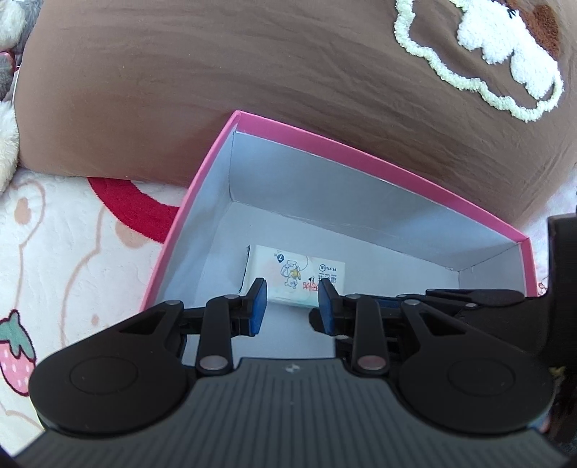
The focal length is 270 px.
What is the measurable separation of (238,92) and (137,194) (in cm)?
13.9

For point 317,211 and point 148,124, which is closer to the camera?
point 148,124

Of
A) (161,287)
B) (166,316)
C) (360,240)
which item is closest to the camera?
(166,316)

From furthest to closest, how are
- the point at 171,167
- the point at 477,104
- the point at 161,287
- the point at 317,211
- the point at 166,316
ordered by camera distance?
the point at 317,211 > the point at 171,167 > the point at 477,104 > the point at 161,287 > the point at 166,316

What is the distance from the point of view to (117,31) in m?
0.123

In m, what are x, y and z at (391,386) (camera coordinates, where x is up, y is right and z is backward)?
(-0.038, 0.023, -0.050)

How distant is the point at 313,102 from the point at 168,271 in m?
0.129

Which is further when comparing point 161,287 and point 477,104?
point 477,104

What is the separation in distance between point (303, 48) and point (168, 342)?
164 millimetres

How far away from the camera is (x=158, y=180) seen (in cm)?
21.3

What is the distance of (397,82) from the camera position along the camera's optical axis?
145mm

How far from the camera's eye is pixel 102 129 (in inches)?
6.45

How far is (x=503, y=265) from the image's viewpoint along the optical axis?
0.682ft

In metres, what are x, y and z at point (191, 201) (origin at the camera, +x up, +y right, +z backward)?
(0.010, -0.048, -0.124)

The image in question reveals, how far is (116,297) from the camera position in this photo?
18.0cm

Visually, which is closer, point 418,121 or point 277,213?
point 418,121

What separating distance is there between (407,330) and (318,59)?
151 mm

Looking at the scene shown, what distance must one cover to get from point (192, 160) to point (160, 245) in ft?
0.256

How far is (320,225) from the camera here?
251mm

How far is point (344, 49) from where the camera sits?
13.7 centimetres

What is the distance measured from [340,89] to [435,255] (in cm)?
19.9

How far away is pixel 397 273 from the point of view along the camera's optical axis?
0.254 meters

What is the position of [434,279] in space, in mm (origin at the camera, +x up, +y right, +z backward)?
(-64, 159, -262)
